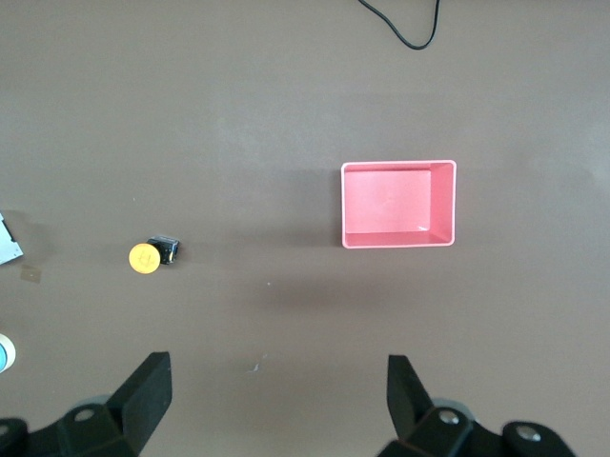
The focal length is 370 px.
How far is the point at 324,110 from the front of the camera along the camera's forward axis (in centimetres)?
51.7

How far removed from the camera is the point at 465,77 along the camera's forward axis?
0.515 meters

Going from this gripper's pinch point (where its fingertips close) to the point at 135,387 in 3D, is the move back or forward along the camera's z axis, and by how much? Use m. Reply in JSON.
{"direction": "back", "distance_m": 0.043}

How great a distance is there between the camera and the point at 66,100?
509mm

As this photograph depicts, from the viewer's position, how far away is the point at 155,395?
0.135 m

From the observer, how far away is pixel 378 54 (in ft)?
1.669

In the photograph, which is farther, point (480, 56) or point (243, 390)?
point (243, 390)

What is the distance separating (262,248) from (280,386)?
215 mm

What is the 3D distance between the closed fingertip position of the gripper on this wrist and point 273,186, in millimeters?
387

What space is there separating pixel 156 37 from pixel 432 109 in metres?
0.395

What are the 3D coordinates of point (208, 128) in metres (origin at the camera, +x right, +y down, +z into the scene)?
(-0.139, -0.143, 0.517)

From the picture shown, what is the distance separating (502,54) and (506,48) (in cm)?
1.0

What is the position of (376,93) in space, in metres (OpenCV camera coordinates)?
(0.096, -0.191, 0.515)

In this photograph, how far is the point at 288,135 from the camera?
0.520 meters

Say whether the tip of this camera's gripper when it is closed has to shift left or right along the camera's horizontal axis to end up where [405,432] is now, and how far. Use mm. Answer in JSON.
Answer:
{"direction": "right", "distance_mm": 43}

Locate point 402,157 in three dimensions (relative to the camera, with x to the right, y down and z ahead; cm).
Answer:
(13.6, -10.4, 52.7)

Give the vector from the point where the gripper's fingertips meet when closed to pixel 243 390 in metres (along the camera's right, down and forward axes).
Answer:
(-0.087, 0.188, 0.401)

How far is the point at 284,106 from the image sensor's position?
0.515 m

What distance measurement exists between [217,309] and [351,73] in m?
0.391

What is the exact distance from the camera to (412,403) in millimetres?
114

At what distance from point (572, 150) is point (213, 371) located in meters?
0.624

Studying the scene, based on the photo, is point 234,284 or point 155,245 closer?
point 155,245

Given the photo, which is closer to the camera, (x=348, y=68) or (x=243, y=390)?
(x=348, y=68)

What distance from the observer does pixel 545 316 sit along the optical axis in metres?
0.559

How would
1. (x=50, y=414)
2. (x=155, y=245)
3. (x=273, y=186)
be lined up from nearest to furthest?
(x=155, y=245) < (x=273, y=186) < (x=50, y=414)

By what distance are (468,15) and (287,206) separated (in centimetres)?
36.4

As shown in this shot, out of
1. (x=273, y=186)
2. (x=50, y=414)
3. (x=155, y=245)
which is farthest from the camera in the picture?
(x=50, y=414)
